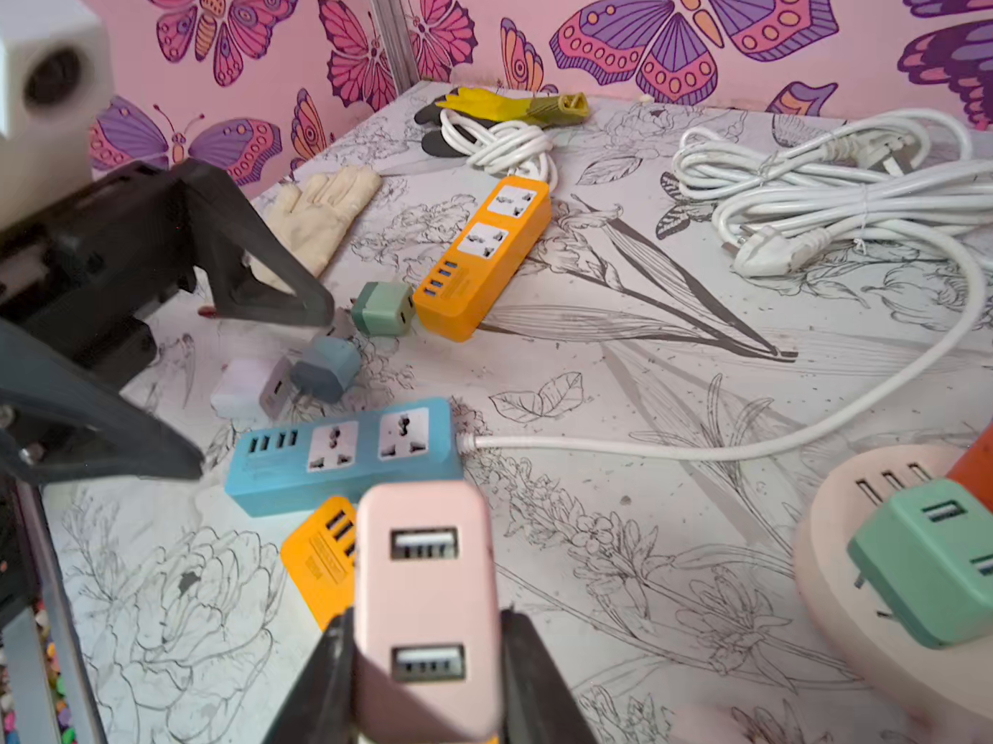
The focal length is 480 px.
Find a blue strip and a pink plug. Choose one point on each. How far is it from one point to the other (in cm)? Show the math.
Blue strip: at (341, 453), depth ≈ 31.9 cm
Pink plug: at (427, 543), depth ≈ 8.8 cm
Difference across the image ≈ 6.1 cm
Depth difference = 31.9 - 8.8 = 23.1 cm
Straight-line distance = √(difference across the image² + depth difference²) = √(6.1² + 23.1²) = 23.9 cm
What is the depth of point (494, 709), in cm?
7.9
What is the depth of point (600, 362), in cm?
34.5
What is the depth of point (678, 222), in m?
0.413
